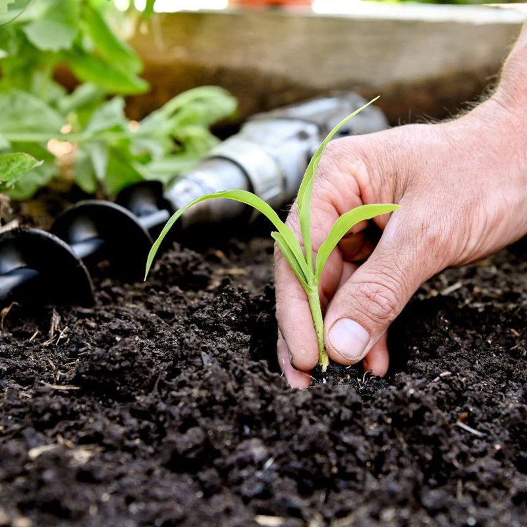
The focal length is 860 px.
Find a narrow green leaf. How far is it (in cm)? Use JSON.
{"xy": [309, 182], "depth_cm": 37.6}
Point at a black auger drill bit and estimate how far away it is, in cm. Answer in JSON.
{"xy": [114, 230], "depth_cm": 51.4}
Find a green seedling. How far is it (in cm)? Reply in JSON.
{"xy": [289, 238], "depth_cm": 38.6}
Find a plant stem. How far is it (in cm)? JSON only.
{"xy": [318, 325], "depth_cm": 39.7}
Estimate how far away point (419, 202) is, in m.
0.412
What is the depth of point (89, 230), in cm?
51.3
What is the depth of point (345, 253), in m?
0.473
